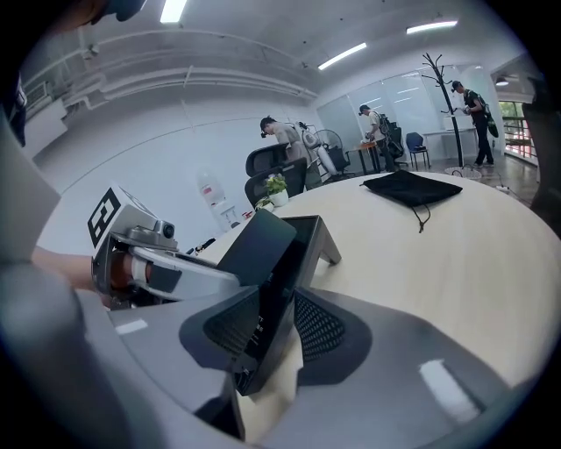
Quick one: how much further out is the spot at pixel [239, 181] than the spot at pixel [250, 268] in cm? 204.1 cm
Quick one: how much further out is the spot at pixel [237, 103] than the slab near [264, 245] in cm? 192.6 cm
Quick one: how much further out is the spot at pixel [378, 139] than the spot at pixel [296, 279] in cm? 213.6 cm
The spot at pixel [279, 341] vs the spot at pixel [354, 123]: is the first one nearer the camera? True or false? True
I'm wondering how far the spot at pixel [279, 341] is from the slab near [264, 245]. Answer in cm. 8.7 cm
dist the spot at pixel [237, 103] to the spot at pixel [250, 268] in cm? 316.7 cm
